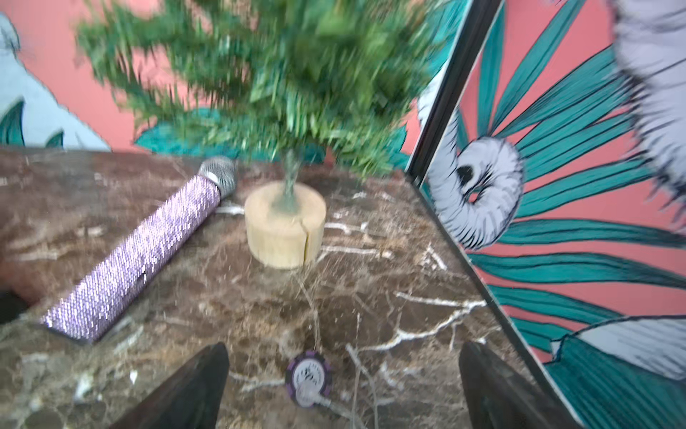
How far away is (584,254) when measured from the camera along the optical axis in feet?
0.850

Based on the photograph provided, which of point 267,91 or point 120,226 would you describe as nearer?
point 267,91

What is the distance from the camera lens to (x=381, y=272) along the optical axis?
0.305m

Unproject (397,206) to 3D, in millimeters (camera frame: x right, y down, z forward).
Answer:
(99, -21, 410)

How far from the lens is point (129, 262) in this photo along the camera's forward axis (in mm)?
219

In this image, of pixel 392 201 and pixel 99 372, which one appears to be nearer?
pixel 99 372

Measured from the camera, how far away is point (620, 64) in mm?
234

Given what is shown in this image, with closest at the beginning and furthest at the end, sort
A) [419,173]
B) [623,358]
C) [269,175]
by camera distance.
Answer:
[623,358], [269,175], [419,173]

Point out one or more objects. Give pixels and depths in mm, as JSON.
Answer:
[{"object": "glittery purple microphone", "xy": [137, 252], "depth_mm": 226}, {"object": "purple poker chip", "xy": [308, 375], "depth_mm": 208}]

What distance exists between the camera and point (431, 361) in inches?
9.29

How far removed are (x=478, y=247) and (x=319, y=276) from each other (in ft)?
0.925

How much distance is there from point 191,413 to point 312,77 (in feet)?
0.527

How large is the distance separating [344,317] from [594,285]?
264 mm

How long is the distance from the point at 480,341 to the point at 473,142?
0.987ft

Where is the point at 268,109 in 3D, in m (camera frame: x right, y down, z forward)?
(-0.050, -0.073, 0.169)

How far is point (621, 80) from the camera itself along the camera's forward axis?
0.233 meters

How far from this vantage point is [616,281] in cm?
23.4

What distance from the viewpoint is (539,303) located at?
30.4 centimetres
